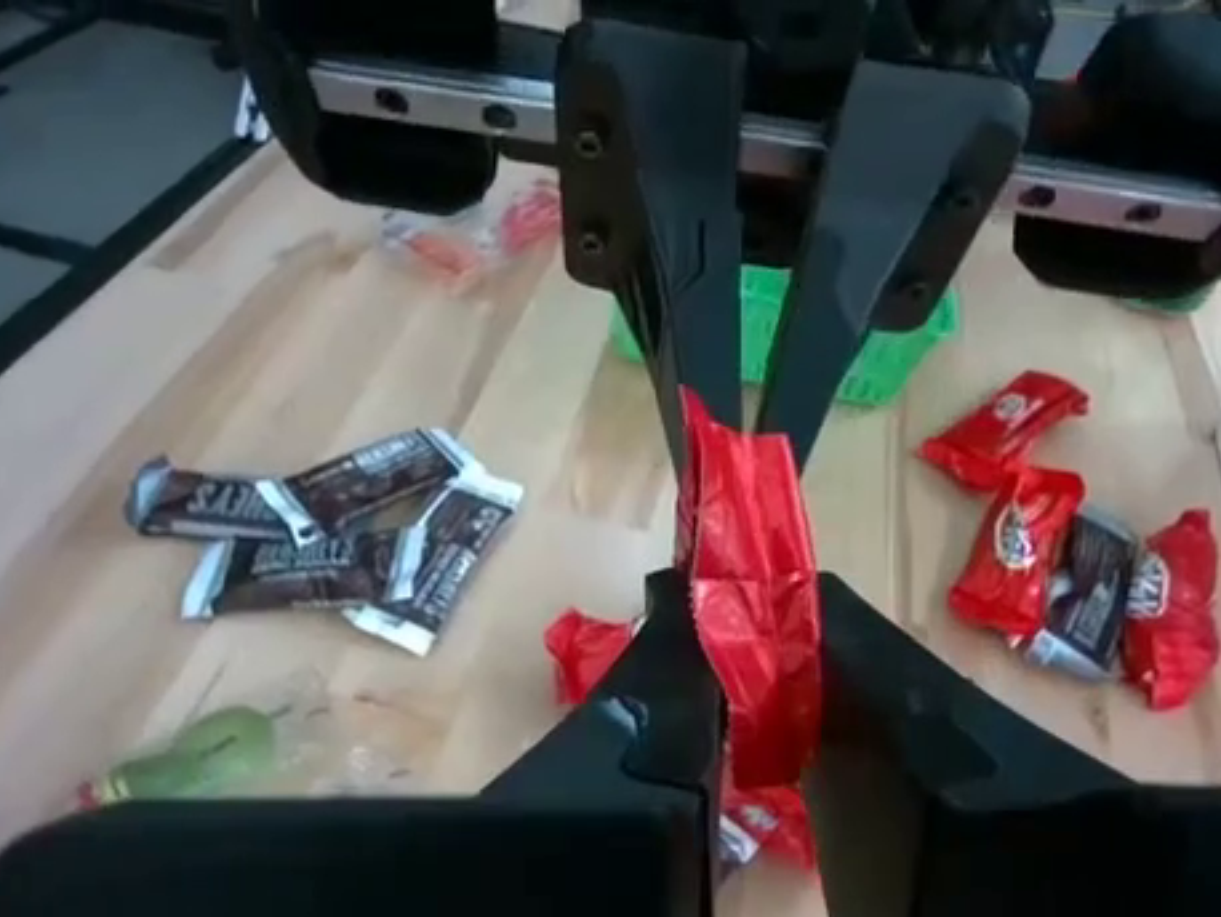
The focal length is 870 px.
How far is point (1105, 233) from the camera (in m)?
0.179
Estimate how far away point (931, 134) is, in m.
0.132
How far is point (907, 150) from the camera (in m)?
0.132
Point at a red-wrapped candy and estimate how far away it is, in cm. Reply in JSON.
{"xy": [998, 598], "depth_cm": 31.8}
